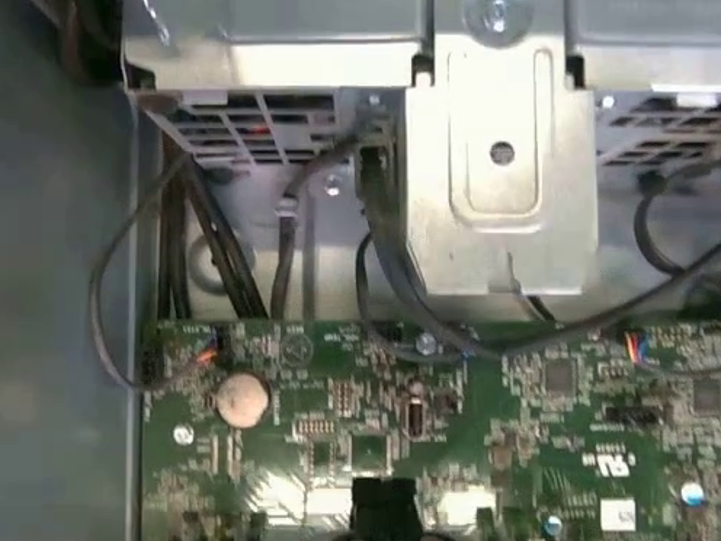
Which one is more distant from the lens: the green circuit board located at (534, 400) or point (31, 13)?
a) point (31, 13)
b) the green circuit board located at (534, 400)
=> b)
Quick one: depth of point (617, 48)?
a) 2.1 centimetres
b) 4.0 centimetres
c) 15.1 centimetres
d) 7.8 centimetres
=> c)
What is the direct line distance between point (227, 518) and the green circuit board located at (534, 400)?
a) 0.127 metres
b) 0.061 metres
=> a)
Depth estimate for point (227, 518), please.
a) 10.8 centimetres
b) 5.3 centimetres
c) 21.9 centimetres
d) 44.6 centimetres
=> c)
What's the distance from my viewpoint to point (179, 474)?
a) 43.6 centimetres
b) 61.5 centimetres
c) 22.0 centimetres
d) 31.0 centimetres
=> c)
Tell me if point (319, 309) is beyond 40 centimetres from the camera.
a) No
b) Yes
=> a)
